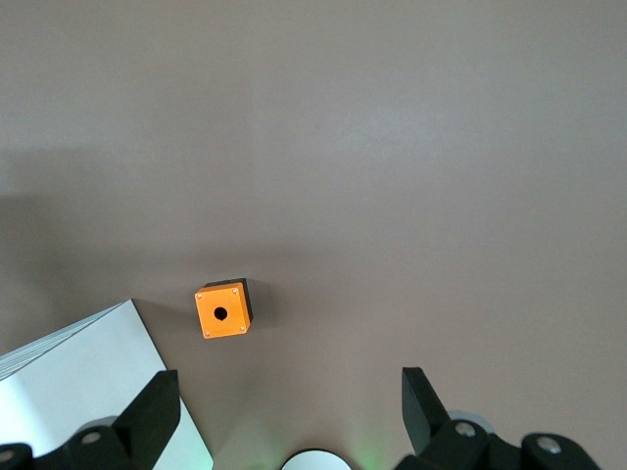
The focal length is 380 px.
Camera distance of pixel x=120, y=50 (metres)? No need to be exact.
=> 0.60
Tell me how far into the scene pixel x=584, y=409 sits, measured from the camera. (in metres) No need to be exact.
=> 0.68
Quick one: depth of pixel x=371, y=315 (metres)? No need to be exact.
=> 0.66
